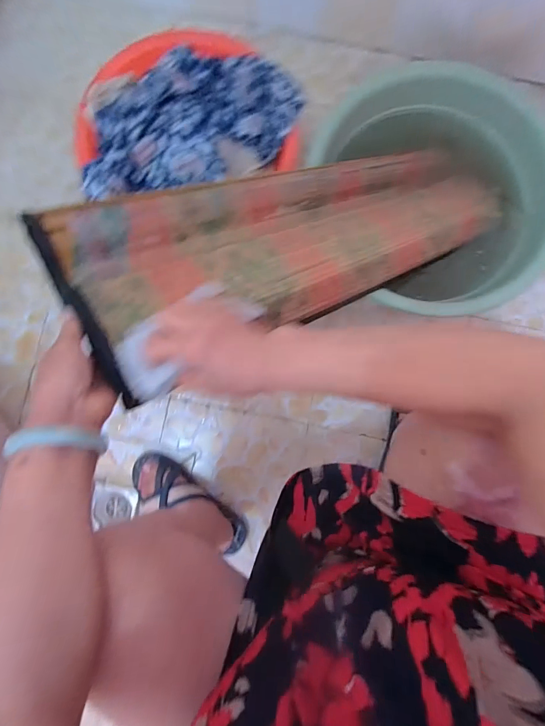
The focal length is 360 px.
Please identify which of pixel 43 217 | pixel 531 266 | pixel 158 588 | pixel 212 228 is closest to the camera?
pixel 158 588

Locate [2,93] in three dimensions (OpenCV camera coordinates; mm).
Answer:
(-597, -595, 786)

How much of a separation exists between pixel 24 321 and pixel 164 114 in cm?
49.3

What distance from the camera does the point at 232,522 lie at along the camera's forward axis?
2.309ft

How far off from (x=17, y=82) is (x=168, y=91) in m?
0.442

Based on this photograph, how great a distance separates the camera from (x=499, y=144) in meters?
0.659

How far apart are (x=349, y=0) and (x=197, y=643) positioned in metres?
1.068

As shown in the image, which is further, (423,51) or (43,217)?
(423,51)

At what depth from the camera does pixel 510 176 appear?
66.3 cm

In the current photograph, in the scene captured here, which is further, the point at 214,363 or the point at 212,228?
the point at 212,228

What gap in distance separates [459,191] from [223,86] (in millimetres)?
487

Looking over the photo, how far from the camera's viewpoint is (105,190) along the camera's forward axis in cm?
61.9

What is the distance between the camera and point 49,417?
29.6 cm

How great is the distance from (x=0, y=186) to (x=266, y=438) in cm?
79.2

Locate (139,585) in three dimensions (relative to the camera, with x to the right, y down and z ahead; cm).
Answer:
(-10.6, 17.8, 28.5)

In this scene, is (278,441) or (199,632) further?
(278,441)

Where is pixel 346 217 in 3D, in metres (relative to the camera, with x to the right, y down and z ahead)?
(0.121, -0.237, 0.579)

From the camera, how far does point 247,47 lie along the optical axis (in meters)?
0.708

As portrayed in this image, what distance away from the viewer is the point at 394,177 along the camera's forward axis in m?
0.628

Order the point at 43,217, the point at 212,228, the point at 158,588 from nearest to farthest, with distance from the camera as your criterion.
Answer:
the point at 158,588, the point at 43,217, the point at 212,228

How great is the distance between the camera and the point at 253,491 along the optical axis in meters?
0.725

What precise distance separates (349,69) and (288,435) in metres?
0.821

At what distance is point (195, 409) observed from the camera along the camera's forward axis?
74.0 cm
